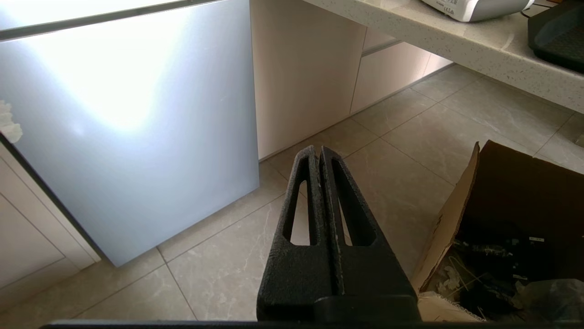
(1) Can you see the floor tiles? True or false?
Solution: true
(2) Give a pixel on an open cardboard box, and its distance along the optical axis in centimeters.
Solution: <515, 219>, 106.2 centimeters
